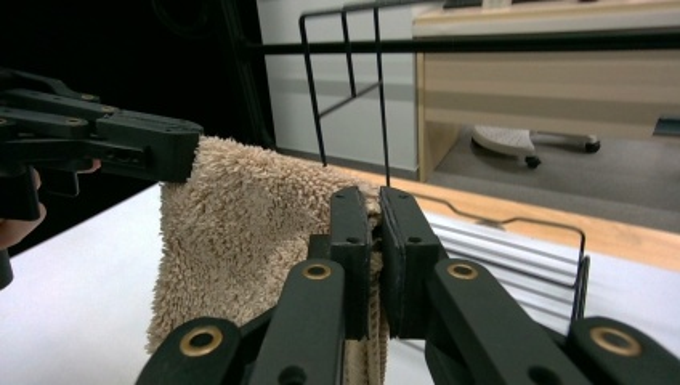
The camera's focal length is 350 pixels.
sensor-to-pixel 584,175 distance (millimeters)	1567
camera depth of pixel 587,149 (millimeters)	1732
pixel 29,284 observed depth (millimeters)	439
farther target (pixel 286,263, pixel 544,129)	pixel 544,129
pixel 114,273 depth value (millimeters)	439
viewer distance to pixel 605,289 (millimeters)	329
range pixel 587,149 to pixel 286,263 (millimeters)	2055
